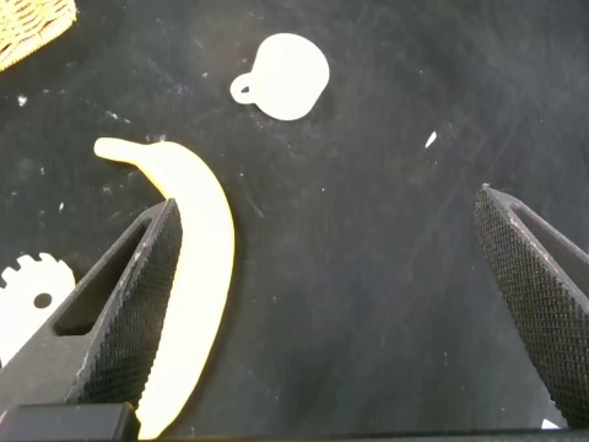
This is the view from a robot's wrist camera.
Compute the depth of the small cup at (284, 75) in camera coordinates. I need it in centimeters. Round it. 29 cm
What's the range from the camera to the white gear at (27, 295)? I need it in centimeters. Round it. 22 cm
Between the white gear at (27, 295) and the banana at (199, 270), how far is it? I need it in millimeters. 97 mm
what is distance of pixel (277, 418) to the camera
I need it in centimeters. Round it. 24 cm
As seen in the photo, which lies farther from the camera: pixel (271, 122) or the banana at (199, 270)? pixel (271, 122)
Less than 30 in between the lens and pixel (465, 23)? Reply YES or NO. YES
